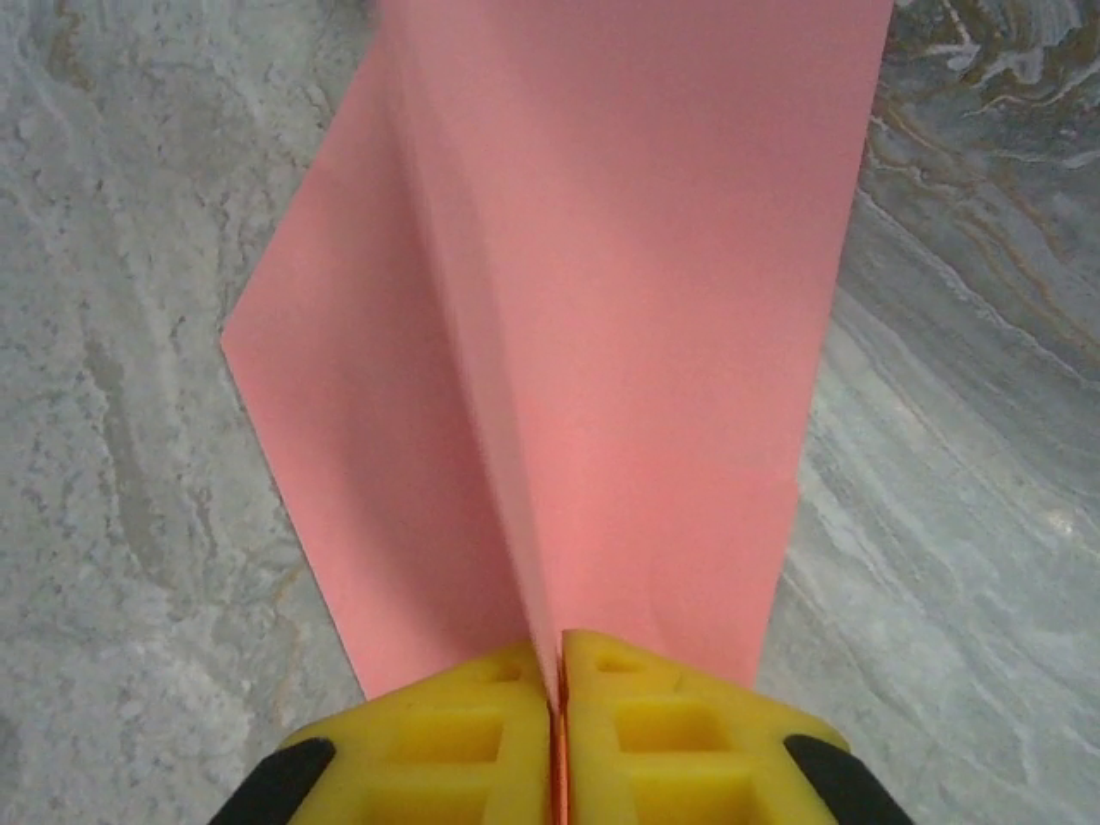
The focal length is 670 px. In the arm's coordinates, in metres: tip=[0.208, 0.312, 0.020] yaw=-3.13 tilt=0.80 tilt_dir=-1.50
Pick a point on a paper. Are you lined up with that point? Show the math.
Paper: at (525, 334)
Spot straight below the gripper: (561, 667)
Gap right in the image ≈ -0.004 m
Gap up in the image ≈ 0.052 m
Image right, in the arm's axes = (cos(yaw), sin(yaw)) = (cos(-3.13), sin(-3.13)) = (-1.000, -0.012)
Image up, in the arm's axes = (-sin(yaw), cos(yaw)) = (0.012, -1.000)
Move = gap right × image right + gap up × image up = -0.004 × (-1.000, -0.012) + 0.052 × (0.012, -1.000) = (0.005, -0.052) m
Target = tip + move = (0.208, 0.312) + (0.005, -0.052) = (0.213, 0.260) m
Distance to move = √(0.005² + (-0.052)²) = 0.052 m
Lined up (within 0.02 m)? 0.052 ≥ 0.02, so no
